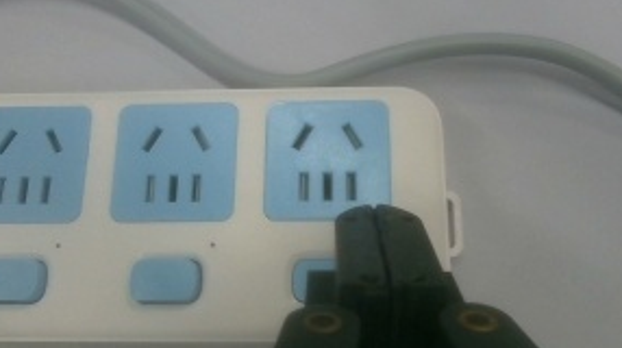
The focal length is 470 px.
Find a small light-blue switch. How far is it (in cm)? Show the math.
Position in the image: (11, 277)
Edges: (9, 257), (9, 303)
Size in the image = 303 − 257 = 46 px
Actual size ≈ 1.2 cm
Depth = focal length × actual size / size in the image = 470 × 1.2 / 46 = 12.3 cm
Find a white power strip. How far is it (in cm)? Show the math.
Position in the image: (94, 216)
Edges: (166, 92), (166, 340)
Size in the image = 340 − 92 = 248 px
Actual size ≈ 7.0 cm
Depth = focal length × actual size / size in the image = 470 × 7.0 / 248 = 13.3 cm
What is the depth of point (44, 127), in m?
0.135
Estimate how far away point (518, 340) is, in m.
0.068
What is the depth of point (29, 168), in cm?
13.3
